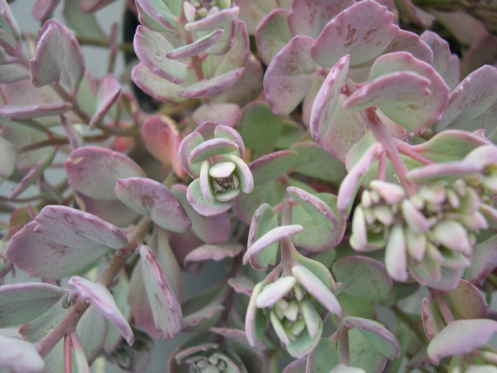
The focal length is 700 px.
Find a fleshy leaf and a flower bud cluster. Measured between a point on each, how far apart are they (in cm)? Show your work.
Fleshy leaf: at (50, 255), depth: about 21.5 cm
Flower bud cluster: at (423, 223), depth: about 15.3 cm
Gap across the image: about 10.0 cm
Depth gap = 21.5 - 15.3 = 6.2 cm
Total distance = sqrt(gap across the image^2 + depth gap^2) = sqrt(10.0^2 + 6.2^2) = 11.8 cm
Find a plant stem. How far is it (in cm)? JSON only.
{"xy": [102, 280], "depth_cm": 20.5}
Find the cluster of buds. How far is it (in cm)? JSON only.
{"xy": [292, 309], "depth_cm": 17.8}
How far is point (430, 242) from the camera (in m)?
0.160
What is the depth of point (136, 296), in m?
0.233
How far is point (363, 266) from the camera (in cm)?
21.2
